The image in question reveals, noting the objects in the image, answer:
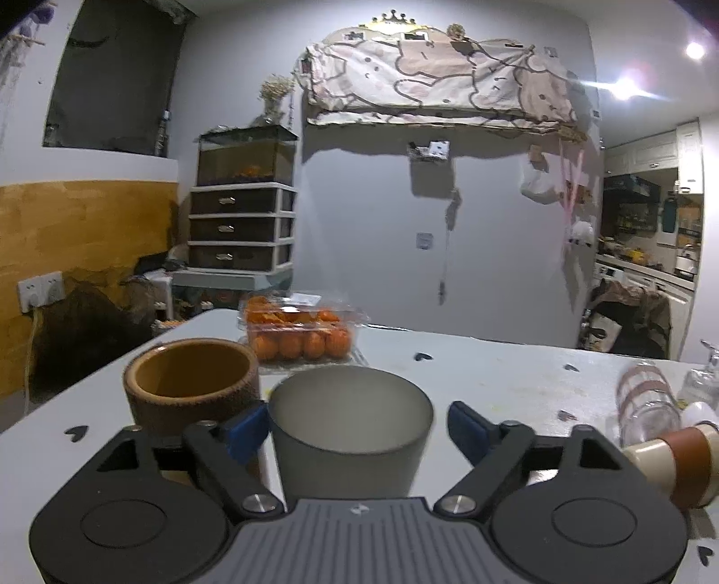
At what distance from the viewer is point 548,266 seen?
41.32 inches

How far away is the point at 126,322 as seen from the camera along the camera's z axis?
0.768 metres

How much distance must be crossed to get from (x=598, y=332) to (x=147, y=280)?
1.630 m

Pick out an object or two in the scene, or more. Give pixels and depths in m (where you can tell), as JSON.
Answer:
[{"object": "white tabletop", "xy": [494, 381], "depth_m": 0.422}, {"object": "grey cup", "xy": [350, 431]}, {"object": "brown cup", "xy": [191, 386], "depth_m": 0.182}]

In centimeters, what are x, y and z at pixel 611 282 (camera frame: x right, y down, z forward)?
(94.9, -17.3, 99.1)

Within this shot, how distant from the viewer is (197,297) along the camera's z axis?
1002 mm

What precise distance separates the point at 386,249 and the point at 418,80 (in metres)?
0.627

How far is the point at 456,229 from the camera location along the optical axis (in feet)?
3.548

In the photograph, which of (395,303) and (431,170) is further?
(395,303)

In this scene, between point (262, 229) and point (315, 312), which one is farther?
point (262, 229)

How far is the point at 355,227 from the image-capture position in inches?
44.92

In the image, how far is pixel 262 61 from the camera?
0.976m

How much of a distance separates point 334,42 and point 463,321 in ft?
3.819

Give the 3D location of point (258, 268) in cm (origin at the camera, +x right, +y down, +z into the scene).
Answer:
(-31.3, -18.7, 100.9)

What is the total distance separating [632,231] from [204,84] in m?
3.579

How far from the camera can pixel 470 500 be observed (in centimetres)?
6.2

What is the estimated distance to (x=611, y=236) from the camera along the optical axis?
264.7 centimetres

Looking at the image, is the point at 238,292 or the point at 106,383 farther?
the point at 238,292
